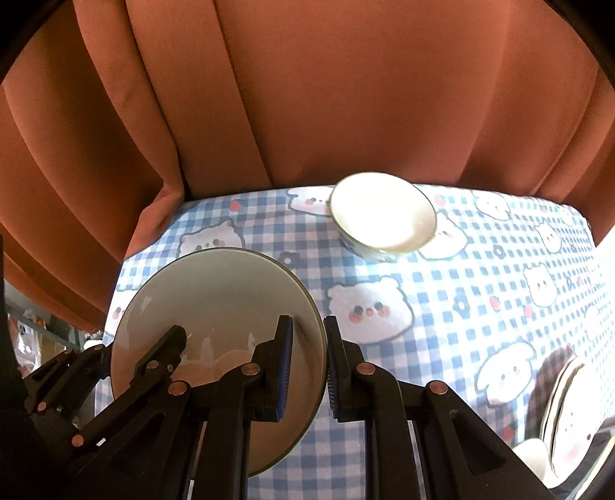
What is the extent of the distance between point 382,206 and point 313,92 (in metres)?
0.171

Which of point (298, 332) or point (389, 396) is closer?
point (389, 396)

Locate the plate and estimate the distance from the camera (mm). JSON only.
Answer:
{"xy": [218, 303], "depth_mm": 139}

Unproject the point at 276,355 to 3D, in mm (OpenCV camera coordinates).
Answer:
(-11, 34, 83)

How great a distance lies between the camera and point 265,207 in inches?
13.75

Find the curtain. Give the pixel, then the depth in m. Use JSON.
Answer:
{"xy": [307, 96], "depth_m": 0.234}

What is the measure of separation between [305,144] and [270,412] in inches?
12.65

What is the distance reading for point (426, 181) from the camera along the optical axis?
1.195 feet

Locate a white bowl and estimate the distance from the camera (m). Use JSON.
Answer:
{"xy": [382, 215], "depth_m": 0.300}

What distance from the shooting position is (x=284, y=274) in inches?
4.65

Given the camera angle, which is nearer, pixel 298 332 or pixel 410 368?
pixel 298 332

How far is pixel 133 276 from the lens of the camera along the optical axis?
29.5 cm

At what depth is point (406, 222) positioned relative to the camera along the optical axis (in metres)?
0.287

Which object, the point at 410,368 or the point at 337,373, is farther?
the point at 410,368

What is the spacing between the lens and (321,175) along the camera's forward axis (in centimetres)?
35.8

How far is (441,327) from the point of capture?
24.2 cm

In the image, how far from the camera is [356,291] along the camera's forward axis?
0.895 feet

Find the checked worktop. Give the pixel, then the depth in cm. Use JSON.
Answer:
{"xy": [442, 276], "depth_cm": 27.6}

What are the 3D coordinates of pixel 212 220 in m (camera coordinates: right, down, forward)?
(-0.144, -0.067, 0.343)

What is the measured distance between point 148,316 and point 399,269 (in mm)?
274

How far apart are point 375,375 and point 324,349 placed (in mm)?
27
